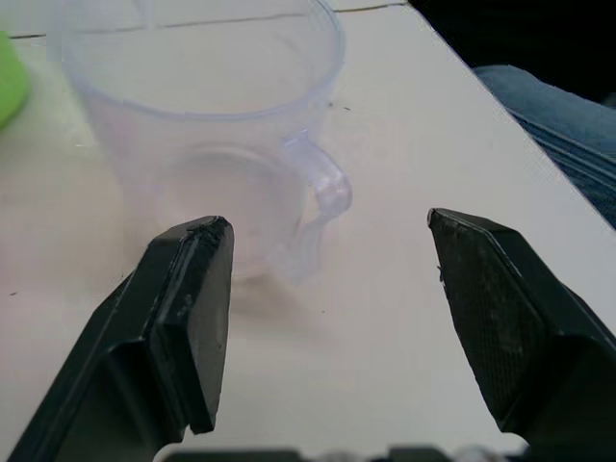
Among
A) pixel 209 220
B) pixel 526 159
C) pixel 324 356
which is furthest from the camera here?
pixel 526 159

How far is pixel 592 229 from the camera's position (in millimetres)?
214

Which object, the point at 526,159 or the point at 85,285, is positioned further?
the point at 526,159

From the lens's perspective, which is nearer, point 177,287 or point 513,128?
point 177,287

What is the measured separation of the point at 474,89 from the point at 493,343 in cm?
27.0

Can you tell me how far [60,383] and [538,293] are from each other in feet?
0.244

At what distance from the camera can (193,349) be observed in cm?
6.0

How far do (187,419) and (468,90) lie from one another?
295 millimetres

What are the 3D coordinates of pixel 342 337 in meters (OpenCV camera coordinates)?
(0.014, 0.045, 0.157)

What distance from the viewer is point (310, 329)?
159 millimetres

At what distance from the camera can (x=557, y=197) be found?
22.6cm

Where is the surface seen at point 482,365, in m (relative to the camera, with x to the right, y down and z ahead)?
(0.034, 0.027, 0.073)

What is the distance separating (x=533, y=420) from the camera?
0.209 ft

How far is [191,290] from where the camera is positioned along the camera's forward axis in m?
0.063

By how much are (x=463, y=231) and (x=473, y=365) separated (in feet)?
0.091

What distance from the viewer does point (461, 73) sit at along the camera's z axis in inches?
11.79

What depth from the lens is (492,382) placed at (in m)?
0.070
